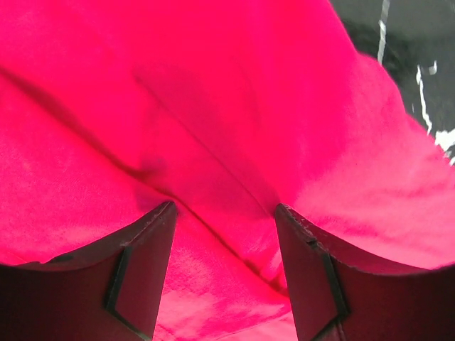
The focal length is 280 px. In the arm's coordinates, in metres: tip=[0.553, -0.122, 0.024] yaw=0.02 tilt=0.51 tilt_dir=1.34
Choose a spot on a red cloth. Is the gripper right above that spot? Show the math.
Red cloth: at (231, 109)
Spot straight below the gripper: (224, 205)
Error right in the image: about 0.003 m
Error up in the image: about 0.052 m
Image right, in the arm's axes = (cos(yaw), sin(yaw)) = (cos(0.02), sin(0.02)) = (1.000, 0.020)
Image up, in the arm's axes = (-sin(yaw), cos(yaw)) = (-0.020, 1.000)
Move = error right * image right + error up * image up = 0.003 * (1.000, 0.020) + 0.052 * (-0.020, 1.000) = (0.002, 0.052) m
New position = tip + move = (0.553, -0.122) + (0.002, 0.052) = (0.555, -0.070) m
Distance to move = sqrt(0.002^2 + 0.052^2) = 0.052 m
Lined up (within 0.02 m)? 0.052 >= 0.02, so no
